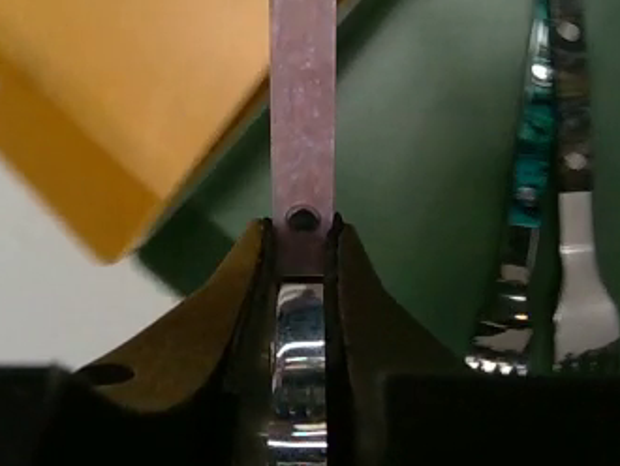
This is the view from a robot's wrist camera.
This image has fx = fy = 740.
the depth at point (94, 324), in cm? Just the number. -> 34.0
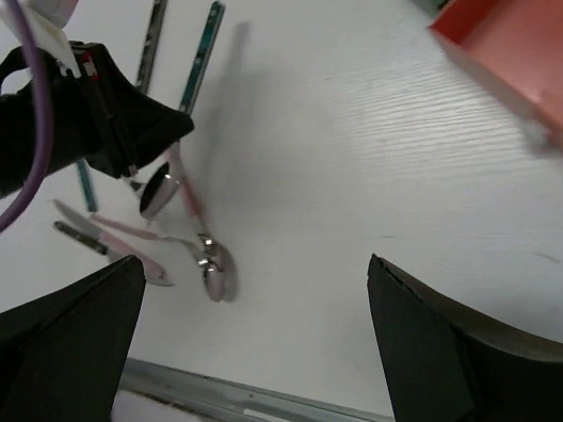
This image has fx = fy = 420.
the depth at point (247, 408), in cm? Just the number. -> 43.9
